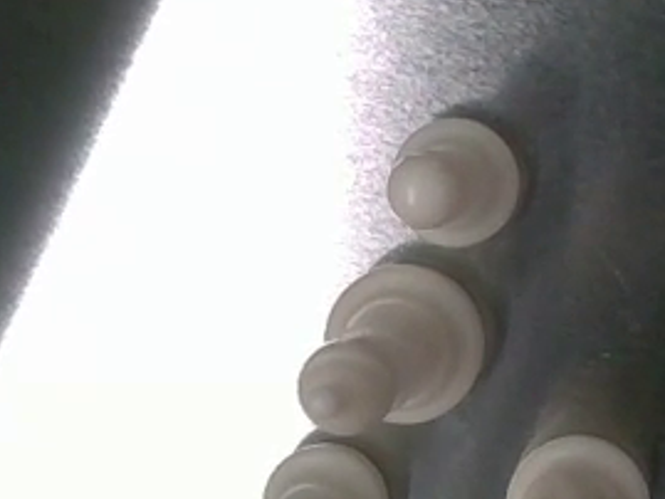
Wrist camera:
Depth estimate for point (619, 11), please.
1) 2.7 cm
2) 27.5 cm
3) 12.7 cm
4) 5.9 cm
3)
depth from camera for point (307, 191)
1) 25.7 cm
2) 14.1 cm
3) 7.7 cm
2)
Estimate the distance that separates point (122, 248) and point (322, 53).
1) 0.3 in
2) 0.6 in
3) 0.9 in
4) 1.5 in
4)
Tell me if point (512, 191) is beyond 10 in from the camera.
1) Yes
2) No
2)
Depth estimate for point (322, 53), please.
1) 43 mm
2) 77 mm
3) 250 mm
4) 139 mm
4)
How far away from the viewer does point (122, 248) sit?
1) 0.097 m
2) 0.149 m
2)
